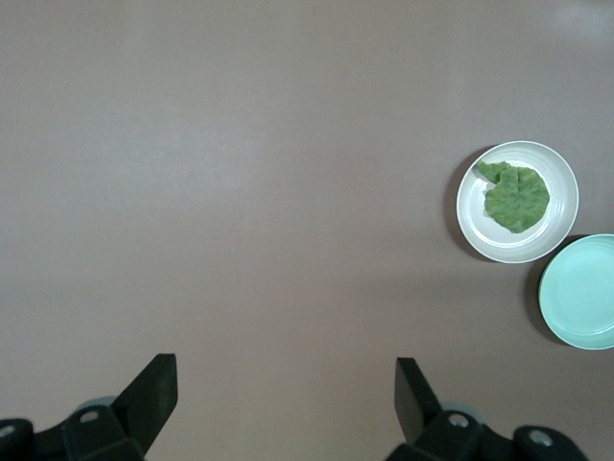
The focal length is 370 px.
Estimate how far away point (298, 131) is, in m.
0.608
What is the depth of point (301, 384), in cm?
65.7
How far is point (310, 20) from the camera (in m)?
0.587
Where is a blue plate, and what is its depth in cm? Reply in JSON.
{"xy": [577, 285], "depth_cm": 63.0}
